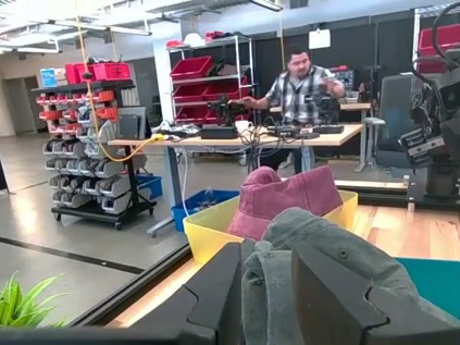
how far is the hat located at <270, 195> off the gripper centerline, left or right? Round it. 4 centimetres to the right
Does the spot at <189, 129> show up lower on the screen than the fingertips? no
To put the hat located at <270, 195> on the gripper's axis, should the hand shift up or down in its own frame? down
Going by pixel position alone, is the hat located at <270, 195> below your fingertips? no
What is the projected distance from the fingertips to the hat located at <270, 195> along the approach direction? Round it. 39 centimetres
